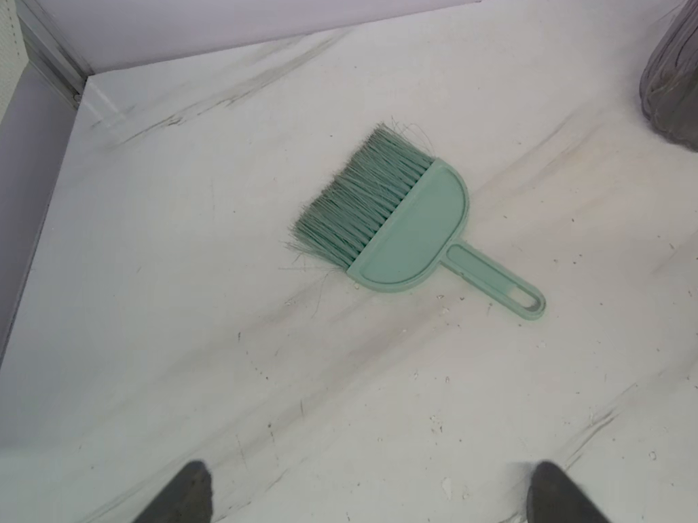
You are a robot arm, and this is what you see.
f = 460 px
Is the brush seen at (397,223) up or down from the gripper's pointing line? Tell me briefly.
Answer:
Move the gripper down.
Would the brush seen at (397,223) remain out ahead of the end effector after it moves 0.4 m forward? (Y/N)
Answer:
N.
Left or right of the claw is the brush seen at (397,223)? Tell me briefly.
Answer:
From what I can see, right.
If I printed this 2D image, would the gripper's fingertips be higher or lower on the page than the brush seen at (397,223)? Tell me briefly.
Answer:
The gripper's fingertips are lower in the 2D image.
